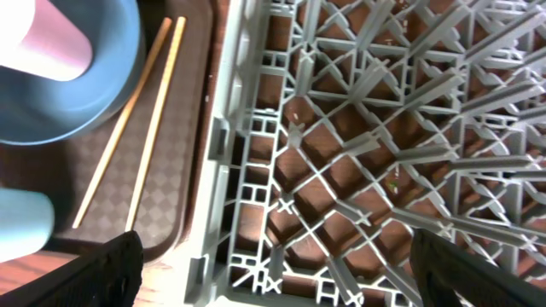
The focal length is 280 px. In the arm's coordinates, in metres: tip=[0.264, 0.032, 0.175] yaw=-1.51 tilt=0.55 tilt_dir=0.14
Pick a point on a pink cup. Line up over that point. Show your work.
Pink cup: at (46, 50)
Going straight down, the gripper lands at: (280, 210)
Gap right in the image ≈ -0.202 m
Gap up in the image ≈ 0.138 m
Image right, in the arm's axes = (cos(yaw), sin(yaw)) = (cos(-1.51), sin(-1.51)) = (0.061, -0.998)
Image up, in the arm's axes = (-sin(yaw), cos(yaw)) = (0.998, 0.061)
Move = gap right × image right + gap up × image up = -0.202 × (0.061, -0.998) + 0.138 × (0.998, 0.061) = (0.125, 0.210) m
New position = tip + move = (0.264, 0.032) + (0.125, 0.210) = (0.389, 0.242) m
Distance to move = √(0.125² + 0.210²) = 0.244 m
Lined up already (within 0.02 m)? 0.244 ≥ 0.02, so no
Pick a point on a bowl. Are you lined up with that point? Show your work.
Bowl: at (52, 110)
Going straight down, the gripper lands at: (280, 210)
Gap right in the image ≈ -0.245 m
Gap up in the image ≈ 0.102 m
Image right, in the arm's axes = (cos(yaw), sin(yaw)) = (cos(-1.51), sin(-1.51)) = (0.061, -0.998)
Image up, in the arm's axes = (-sin(yaw), cos(yaw)) = (0.998, 0.061)
Move = gap right × image right + gap up × image up = -0.245 × (0.061, -0.998) + 0.102 × (0.998, 0.061) = (0.087, 0.251) m
New position = tip + move = (0.264, 0.032) + (0.087, 0.251) = (0.351, 0.283) m
Distance to move = √(0.087² + 0.251²) = 0.266 m
Lined up (within 0.02 m)? 0.266 ≥ 0.02, so no
